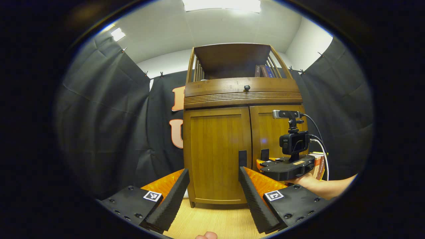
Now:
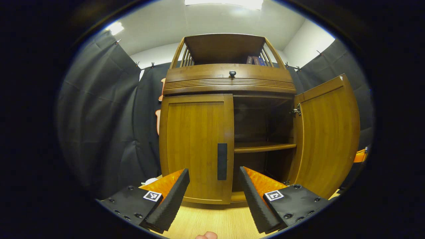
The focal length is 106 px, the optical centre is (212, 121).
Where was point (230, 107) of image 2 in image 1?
[247, 119]
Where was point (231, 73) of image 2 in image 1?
[245, 87]
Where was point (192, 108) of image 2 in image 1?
[213, 121]
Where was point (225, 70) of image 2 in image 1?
[240, 84]
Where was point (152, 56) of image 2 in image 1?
[159, 64]
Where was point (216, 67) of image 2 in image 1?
[231, 81]
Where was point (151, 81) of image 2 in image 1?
[162, 91]
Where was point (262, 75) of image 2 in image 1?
[272, 87]
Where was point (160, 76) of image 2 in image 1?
[170, 86]
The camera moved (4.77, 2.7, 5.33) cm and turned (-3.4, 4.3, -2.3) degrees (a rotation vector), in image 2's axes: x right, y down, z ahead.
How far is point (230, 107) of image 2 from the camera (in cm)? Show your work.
In image 1: (247, 119)
Lens distortion: small
With the camera's turn undone = (247, 119) rotated by (3.4, -4.3, 2.3) degrees = (239, 114)
Disparity in x = 239 - 230 = 9 px, too small to triangulate
Depth by eye: about 37.7 cm
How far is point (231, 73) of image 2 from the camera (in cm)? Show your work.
In image 1: (245, 87)
Lens distortion: too large to triangulate
Depth by eye: about 37.5 cm
